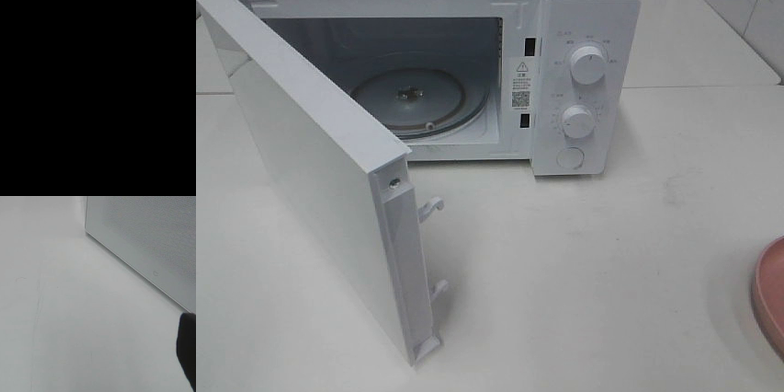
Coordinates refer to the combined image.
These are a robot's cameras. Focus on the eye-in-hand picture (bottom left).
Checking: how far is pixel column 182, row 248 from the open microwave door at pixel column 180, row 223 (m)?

approx 0.037 m

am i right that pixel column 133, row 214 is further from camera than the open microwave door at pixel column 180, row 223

Yes.

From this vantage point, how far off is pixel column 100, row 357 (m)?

The camera is 0.382 m from pixel column 100, row 357.

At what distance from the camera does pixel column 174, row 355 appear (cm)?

Maybe 39.3 cm.

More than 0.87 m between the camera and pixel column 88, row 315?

No.

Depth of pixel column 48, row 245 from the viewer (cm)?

It's 50.9 cm away.

